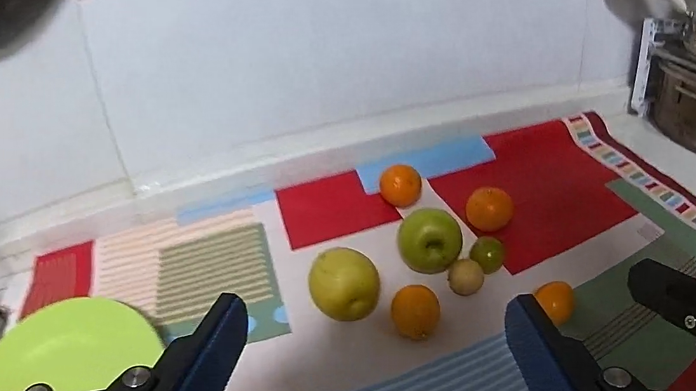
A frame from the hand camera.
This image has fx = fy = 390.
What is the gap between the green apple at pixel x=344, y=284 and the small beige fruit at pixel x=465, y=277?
5.2 cm

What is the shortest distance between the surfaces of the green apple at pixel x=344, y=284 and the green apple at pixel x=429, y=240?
3.5 cm

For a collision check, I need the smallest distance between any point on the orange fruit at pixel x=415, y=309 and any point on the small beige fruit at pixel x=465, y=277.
2.6 cm

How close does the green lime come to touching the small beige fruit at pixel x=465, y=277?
1.2 cm

